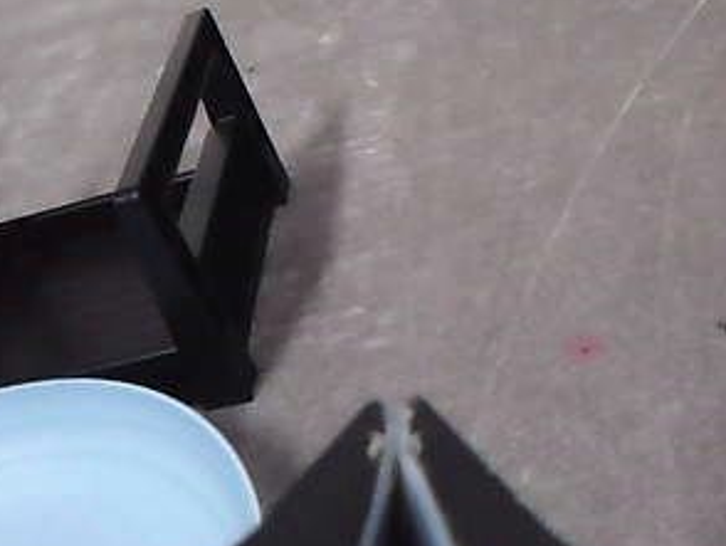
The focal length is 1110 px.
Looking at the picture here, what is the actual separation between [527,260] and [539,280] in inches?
0.44

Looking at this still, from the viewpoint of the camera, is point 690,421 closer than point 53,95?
Yes

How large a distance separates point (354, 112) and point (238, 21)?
6.03 inches

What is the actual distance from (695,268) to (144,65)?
0.349 m

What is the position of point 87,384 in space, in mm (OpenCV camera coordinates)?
(-80, 32, 328)

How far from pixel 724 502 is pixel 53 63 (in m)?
0.478

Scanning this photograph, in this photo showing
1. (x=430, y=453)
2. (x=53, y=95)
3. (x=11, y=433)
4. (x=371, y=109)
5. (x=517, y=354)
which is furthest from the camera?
(x=53, y=95)

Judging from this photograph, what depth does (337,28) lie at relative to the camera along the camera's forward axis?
1.734 ft

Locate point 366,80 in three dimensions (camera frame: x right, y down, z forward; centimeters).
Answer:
(0.2, -8.3, 47.6)

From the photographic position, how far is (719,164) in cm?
34.7

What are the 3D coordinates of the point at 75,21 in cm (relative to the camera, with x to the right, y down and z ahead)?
(-17.0, -15.0, 66.0)

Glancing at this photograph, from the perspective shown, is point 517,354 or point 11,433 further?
point 11,433

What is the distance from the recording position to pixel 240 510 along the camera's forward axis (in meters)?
0.277

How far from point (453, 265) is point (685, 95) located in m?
0.107

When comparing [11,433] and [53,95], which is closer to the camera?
[11,433]

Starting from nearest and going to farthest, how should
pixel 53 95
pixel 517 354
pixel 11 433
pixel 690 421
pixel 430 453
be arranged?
pixel 430 453 → pixel 690 421 → pixel 517 354 → pixel 11 433 → pixel 53 95

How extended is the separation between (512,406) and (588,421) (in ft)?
0.075

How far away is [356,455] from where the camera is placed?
0.368 feet

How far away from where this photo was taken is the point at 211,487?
0.294m

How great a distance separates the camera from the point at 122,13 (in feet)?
2.117

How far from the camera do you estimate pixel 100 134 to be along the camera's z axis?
1.727 feet

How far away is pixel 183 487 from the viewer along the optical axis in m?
0.305

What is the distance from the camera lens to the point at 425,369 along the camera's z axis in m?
0.321
